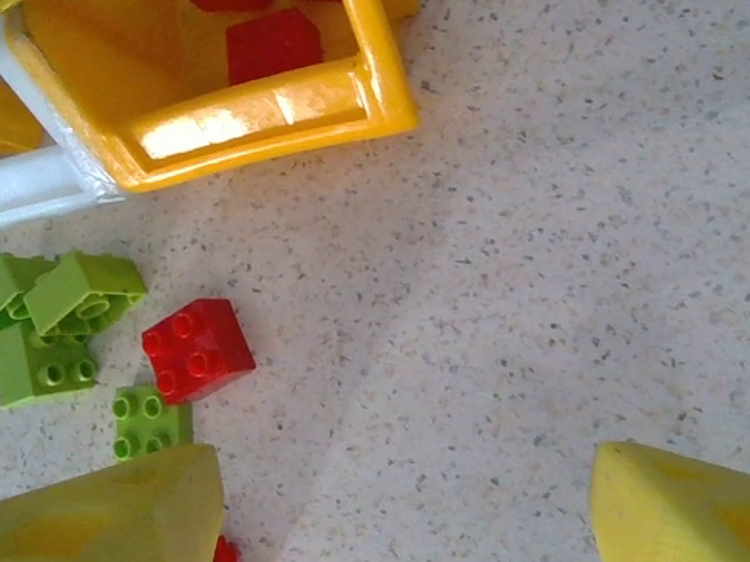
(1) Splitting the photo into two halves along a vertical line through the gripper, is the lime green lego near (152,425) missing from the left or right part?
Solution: right
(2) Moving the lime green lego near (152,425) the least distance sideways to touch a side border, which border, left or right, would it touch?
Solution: left
